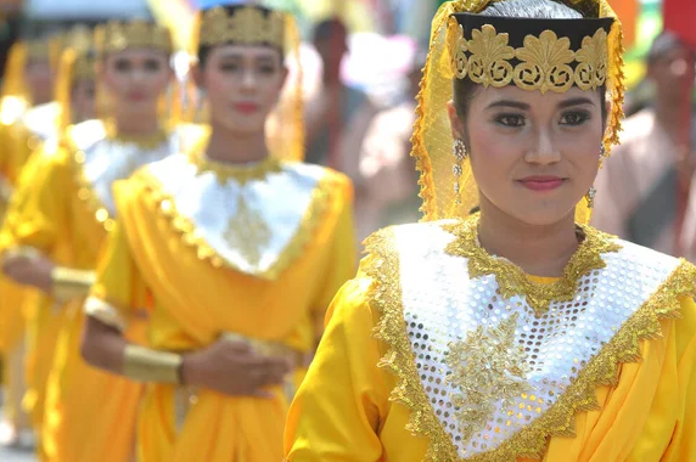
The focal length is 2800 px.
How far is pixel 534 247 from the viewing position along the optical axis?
5098 millimetres

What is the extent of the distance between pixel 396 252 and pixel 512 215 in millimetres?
286

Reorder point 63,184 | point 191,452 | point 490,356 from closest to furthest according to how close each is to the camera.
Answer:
point 490,356 < point 191,452 < point 63,184

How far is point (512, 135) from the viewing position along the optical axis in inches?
192

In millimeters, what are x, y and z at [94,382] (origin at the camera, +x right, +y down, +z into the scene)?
(-953, 569, 10531)

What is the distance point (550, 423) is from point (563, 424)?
0.03m

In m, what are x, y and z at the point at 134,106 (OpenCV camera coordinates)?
(-0.88, -0.52, 11.60)

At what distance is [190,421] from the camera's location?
771cm

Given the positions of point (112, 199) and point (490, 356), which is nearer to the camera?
point (490, 356)

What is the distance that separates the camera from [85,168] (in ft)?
37.6

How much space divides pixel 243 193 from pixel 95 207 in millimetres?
2993

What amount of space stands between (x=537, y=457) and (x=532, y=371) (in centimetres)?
16

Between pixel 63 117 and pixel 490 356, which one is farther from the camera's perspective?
pixel 63 117

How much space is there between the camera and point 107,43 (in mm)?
11867

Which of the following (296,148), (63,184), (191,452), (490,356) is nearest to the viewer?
(490,356)

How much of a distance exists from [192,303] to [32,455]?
27.8 feet

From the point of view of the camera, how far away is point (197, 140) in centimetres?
977

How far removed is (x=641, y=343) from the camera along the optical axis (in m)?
4.83

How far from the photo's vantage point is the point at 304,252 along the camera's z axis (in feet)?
26.4

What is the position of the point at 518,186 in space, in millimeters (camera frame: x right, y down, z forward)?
(298, -77, 4889)

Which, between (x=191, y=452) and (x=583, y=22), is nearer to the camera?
(x=583, y=22)

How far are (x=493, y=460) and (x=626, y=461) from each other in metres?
0.23

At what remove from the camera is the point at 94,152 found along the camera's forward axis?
38.3 ft
